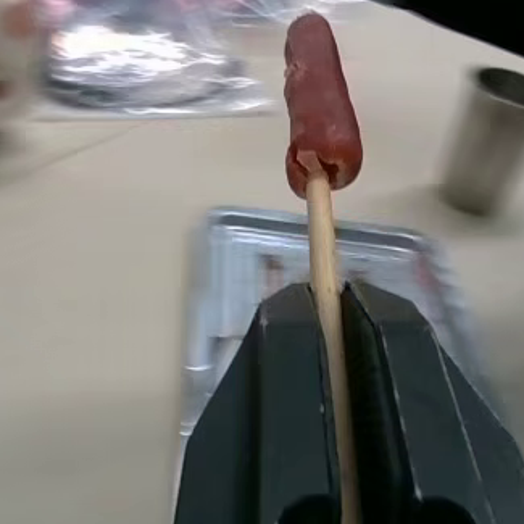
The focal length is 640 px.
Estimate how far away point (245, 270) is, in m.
0.313
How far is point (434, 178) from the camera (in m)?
0.417
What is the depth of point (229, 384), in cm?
7.3
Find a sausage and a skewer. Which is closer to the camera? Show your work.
Sausage: at (320, 102), depth ~ 13.1 cm
Skewer: at (326, 253), depth ~ 10.1 cm
Comparison: 10.1 < 13.1
Closer to the camera: skewer
